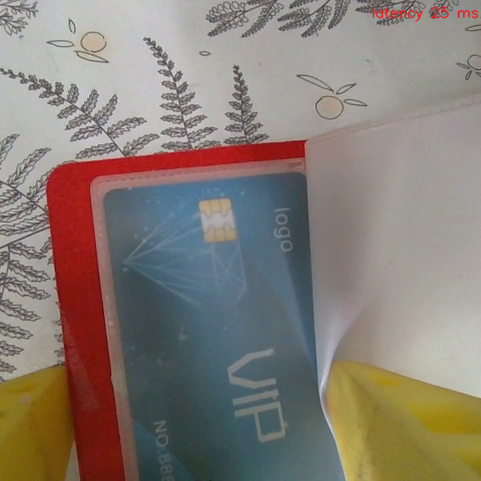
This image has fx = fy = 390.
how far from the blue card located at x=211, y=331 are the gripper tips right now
14 millimeters
